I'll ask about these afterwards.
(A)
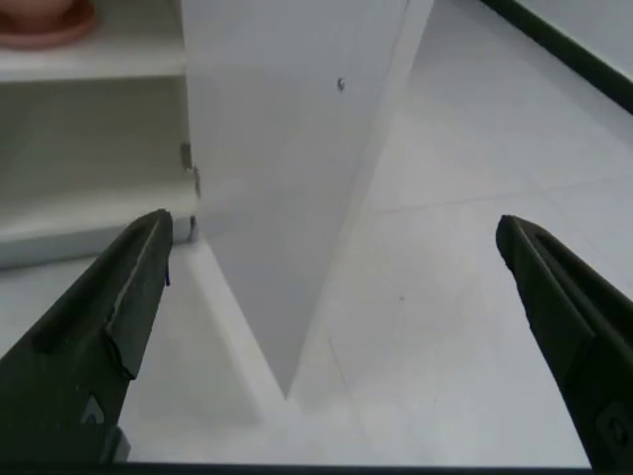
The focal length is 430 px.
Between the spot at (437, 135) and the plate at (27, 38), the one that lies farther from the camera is the spot at (437, 135).
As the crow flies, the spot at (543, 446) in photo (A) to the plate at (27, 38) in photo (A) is 38.9 inches.
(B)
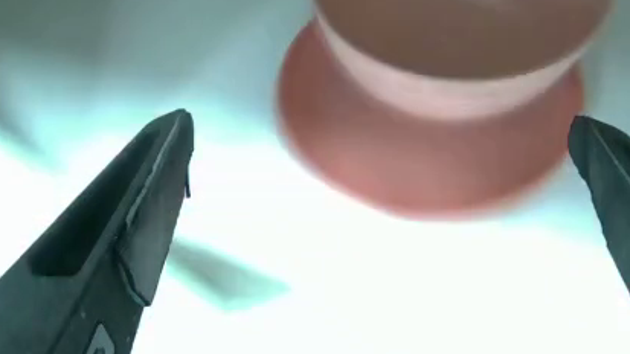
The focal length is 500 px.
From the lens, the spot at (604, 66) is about 11.5 inches away.
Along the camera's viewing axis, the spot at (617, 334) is 8.6 inches out.
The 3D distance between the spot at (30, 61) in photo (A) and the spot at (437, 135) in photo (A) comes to 40.2 inches.
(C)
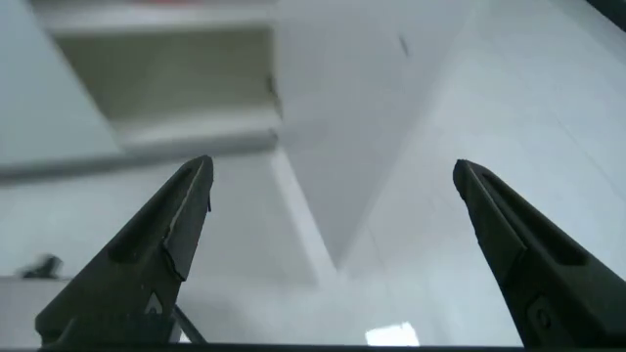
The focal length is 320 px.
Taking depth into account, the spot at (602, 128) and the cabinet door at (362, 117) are 45.0 inches apart.
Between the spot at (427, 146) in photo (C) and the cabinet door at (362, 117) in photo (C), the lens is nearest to the cabinet door at (362, 117) in photo (C).
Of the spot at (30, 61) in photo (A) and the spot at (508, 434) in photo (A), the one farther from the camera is the spot at (508, 434) in photo (A).
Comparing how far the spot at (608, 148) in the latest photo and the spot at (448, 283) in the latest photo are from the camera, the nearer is the spot at (448, 283) in the latest photo.
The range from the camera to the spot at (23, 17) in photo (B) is 14.9 inches.
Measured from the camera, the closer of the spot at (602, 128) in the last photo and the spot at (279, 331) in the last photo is the spot at (279, 331) in the last photo.
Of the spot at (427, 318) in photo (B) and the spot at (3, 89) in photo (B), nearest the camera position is the spot at (427, 318) in photo (B).
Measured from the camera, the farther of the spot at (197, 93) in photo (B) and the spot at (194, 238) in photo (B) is the spot at (197, 93) in photo (B).
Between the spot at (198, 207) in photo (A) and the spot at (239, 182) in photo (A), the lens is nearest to the spot at (239, 182) in photo (A).
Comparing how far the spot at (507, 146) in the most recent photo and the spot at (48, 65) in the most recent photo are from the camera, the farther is the spot at (507, 146) in the most recent photo.
